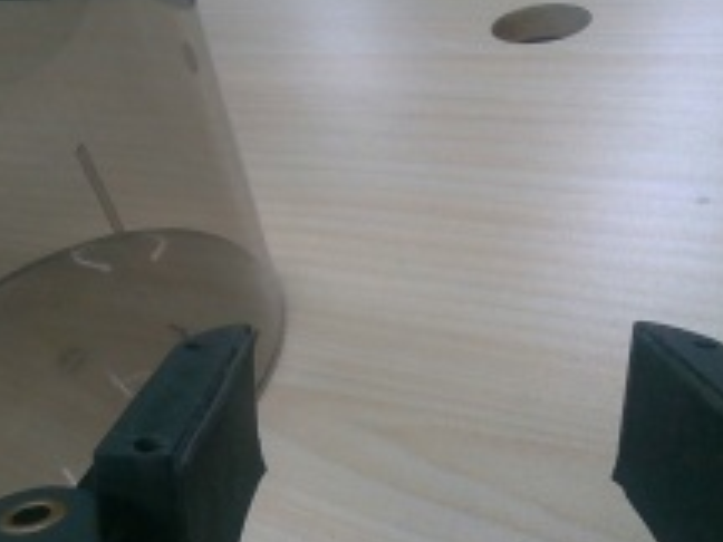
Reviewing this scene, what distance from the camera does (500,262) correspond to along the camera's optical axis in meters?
0.24

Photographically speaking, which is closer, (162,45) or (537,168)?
(162,45)

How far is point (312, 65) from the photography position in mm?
392

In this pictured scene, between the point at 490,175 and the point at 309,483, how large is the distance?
0.472 ft

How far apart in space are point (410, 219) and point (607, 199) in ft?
0.23

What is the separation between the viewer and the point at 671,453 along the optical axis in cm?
8.8

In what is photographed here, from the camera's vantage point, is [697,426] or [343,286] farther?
[343,286]

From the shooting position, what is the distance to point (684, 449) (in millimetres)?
85

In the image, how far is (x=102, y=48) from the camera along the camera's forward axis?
0.15m

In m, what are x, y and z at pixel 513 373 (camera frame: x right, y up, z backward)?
(0.042, -0.028, -0.198)

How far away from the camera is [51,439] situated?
16.9cm

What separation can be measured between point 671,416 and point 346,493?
4.21 inches

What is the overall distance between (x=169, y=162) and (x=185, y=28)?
3.1 centimetres

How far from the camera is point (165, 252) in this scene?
0.572 feet

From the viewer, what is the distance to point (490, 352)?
0.21m

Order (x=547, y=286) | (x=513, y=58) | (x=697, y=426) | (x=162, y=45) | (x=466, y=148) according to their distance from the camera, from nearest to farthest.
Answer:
(x=697, y=426)
(x=162, y=45)
(x=547, y=286)
(x=466, y=148)
(x=513, y=58)

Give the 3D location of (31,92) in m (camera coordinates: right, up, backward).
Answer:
(-0.063, 0.034, -0.143)

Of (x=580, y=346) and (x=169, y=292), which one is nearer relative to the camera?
(x=169, y=292)

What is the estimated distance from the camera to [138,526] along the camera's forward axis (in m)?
0.07

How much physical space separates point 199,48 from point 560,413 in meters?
0.13

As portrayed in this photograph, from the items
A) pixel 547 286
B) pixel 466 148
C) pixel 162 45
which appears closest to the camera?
pixel 162 45

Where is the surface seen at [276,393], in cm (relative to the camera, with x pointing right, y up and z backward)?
(-2.5, -3.6, -21.1)

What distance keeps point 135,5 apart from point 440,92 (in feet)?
0.67
